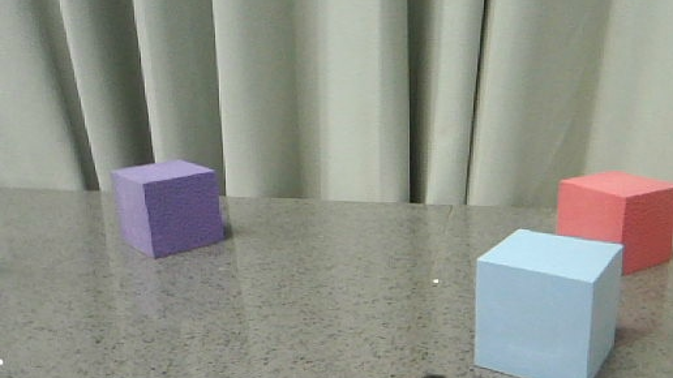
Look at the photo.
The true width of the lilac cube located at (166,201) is 8 centimetres.
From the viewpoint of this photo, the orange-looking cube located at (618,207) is 45 centimetres away.
